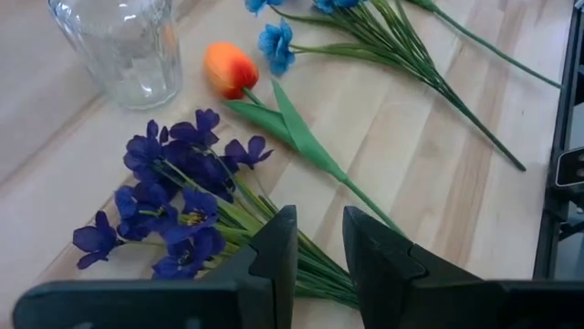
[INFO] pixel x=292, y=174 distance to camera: 23 cm
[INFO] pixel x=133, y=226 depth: 16 cm
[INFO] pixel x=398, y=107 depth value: 28 cm
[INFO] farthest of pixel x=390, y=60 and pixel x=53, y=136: pixel x=390, y=60
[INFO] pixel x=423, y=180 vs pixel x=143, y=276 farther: pixel x=423, y=180
